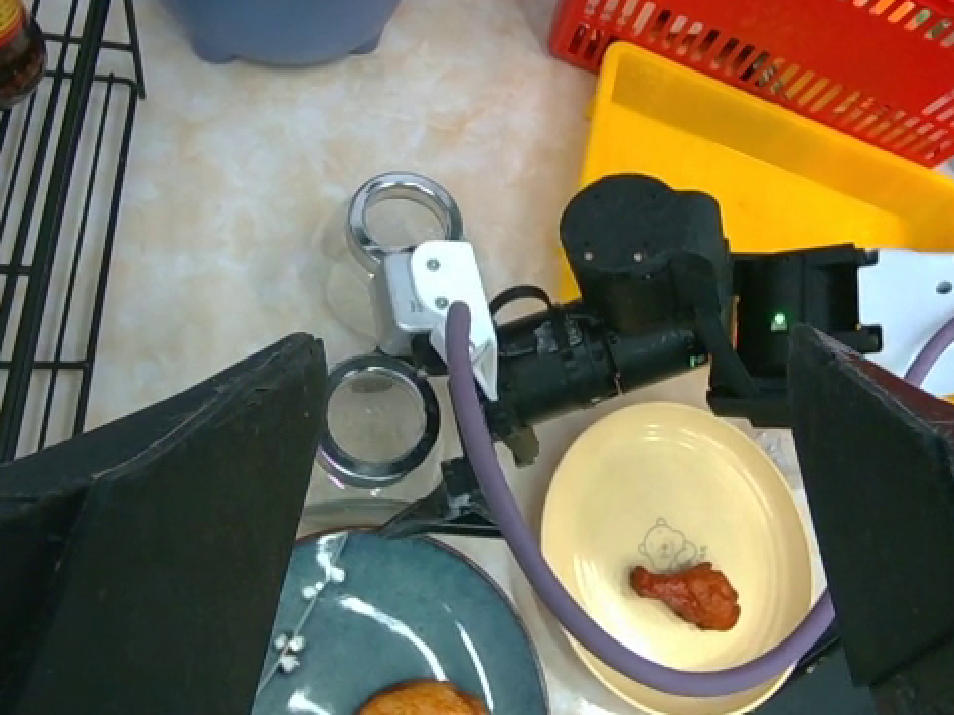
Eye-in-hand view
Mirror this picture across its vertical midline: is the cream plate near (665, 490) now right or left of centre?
Left.

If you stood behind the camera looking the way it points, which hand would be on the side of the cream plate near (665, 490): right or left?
Right.

